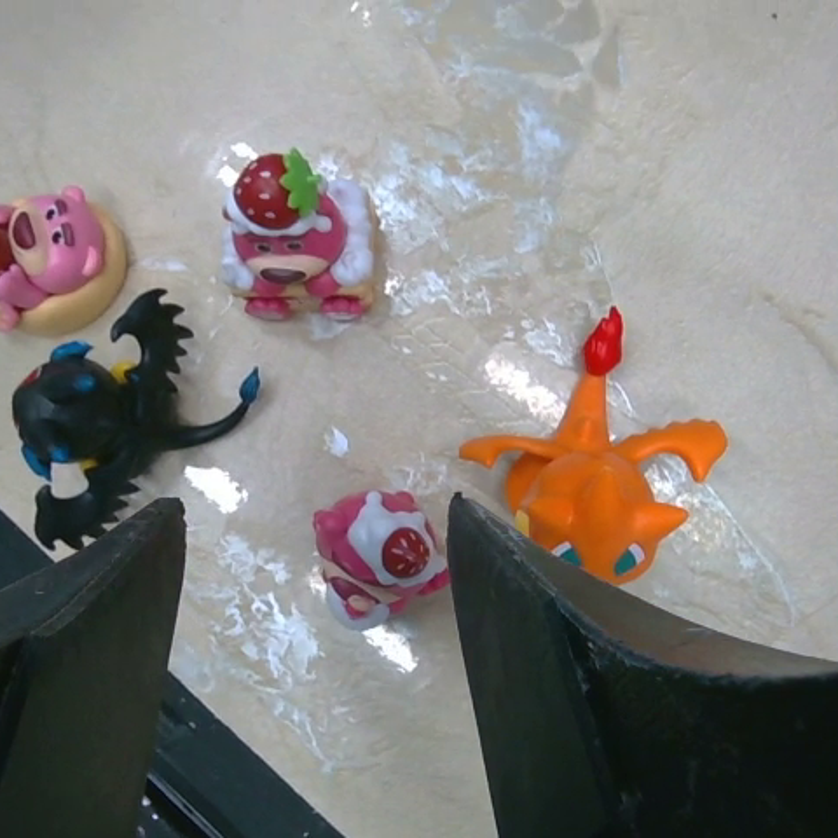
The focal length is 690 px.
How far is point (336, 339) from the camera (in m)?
0.256
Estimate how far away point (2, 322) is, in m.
0.256
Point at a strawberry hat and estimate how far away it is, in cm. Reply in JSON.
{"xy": [266, 191], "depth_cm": 19.1}
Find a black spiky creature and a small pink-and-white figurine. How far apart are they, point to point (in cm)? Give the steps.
Black spiky creature: pixel (96, 428), depth ≈ 22.4 cm
Small pink-and-white figurine: pixel (379, 554), depth ≈ 18.5 cm
Difference across the image ≈ 9.5 cm
Depth difference = 22.4 - 18.5 = 3.9 cm
Total distance = sqrt(difference across the image^2 + depth difference^2) = sqrt(9.5^2 + 3.9^2) = 10.3 cm
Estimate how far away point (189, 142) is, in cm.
27.4
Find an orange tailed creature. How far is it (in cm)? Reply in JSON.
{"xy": [603, 480], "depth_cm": 17.9}
